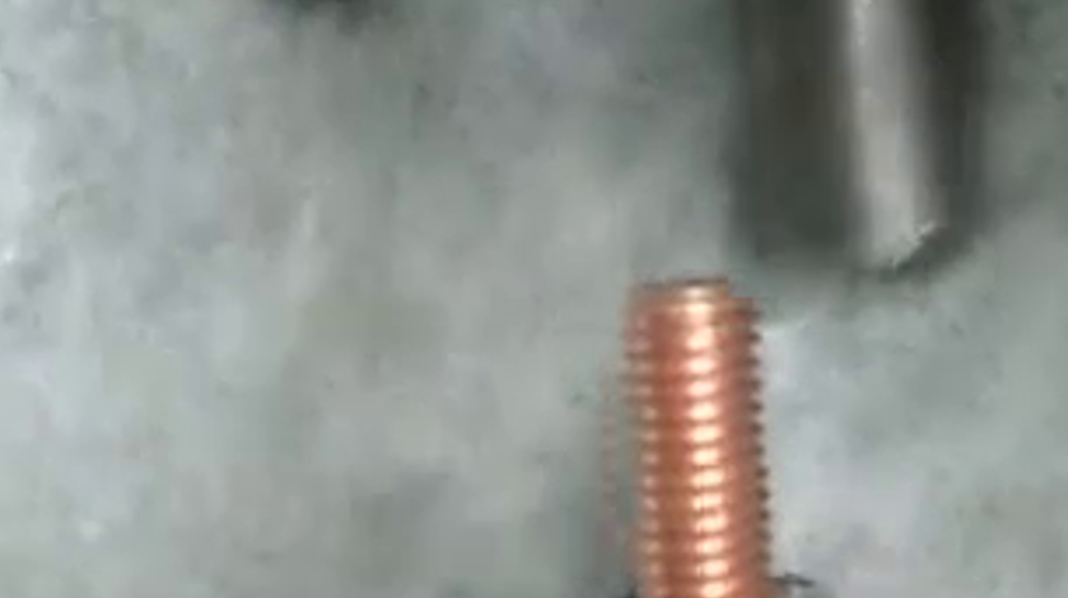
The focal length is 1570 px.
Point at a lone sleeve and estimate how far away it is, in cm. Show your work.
Position in the image: (842, 54)
Endpoints: (734, 53), (972, 49)
Span in pixels = √((972 - 734)² + (53 - 49)²) = 238 px
Physical span ≈ 1.9 cm
Depth = focal length × physical span / span in pixels = 1570 × 1.9 / 238 = 12.5 cm
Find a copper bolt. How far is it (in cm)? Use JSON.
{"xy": [698, 445], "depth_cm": 11.3}
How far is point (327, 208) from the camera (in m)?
0.16
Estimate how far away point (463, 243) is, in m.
0.15
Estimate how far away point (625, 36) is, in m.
0.14
